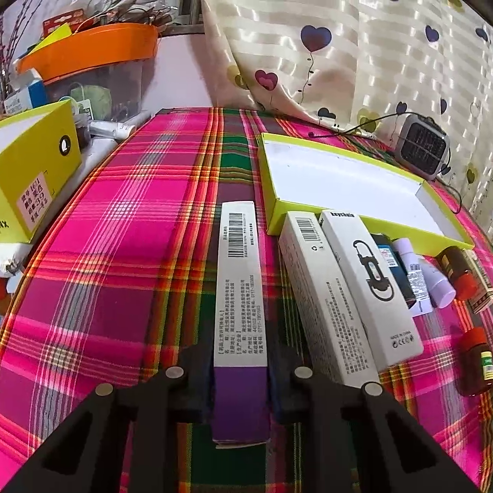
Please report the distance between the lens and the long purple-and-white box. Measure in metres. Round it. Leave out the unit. 0.11
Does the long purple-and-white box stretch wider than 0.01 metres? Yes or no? Yes
